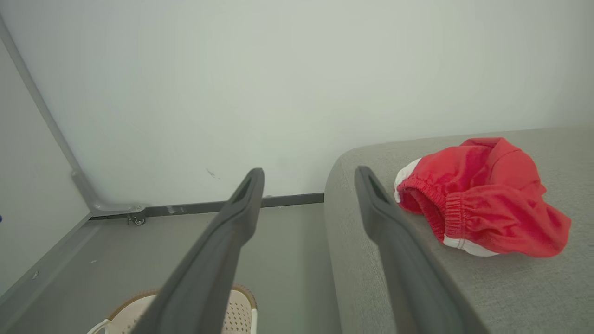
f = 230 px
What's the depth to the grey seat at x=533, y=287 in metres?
0.204 m

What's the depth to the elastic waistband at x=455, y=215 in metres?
0.216 m

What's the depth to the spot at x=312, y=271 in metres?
0.664 m

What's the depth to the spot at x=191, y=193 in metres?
0.905 m

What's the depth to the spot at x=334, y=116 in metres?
0.751 m

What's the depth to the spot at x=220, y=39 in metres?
0.643 m

